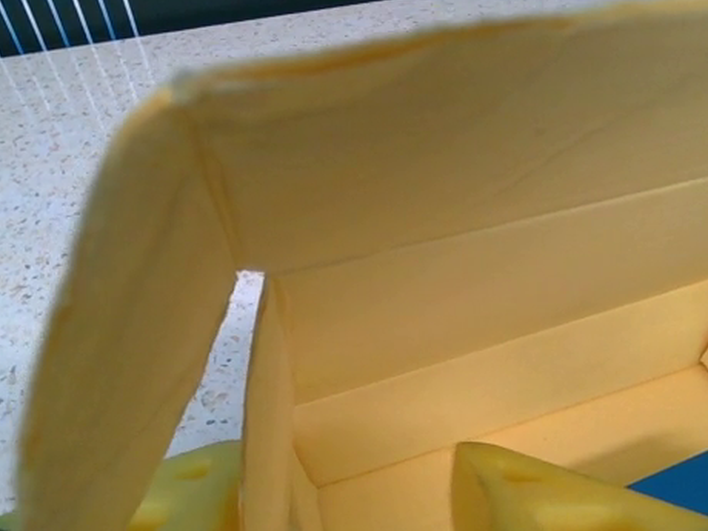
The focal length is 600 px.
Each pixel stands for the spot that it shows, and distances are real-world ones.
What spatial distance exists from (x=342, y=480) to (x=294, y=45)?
0.33m

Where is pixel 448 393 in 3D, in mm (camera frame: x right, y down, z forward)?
(26, 35, 167)

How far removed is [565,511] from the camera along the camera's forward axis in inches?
2.79

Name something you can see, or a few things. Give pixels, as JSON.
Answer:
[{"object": "paper box", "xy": [468, 193]}]

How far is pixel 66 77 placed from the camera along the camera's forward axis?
415mm

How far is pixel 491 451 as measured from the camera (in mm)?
85

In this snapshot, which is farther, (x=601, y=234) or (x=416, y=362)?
(x=416, y=362)

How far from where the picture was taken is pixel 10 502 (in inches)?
7.52

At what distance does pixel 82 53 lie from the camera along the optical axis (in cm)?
44.4

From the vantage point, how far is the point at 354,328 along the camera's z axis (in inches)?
4.57

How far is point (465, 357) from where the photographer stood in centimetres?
15.8

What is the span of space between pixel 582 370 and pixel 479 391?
0.04 m

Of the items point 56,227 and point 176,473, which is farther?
point 56,227

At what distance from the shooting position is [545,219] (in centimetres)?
9.5

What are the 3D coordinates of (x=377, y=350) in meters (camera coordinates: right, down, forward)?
(0.005, 0.018, 0.131)

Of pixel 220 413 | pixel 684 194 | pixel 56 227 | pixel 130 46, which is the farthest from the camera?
pixel 130 46

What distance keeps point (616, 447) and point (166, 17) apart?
0.44 metres

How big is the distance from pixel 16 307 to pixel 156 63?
22.9 cm
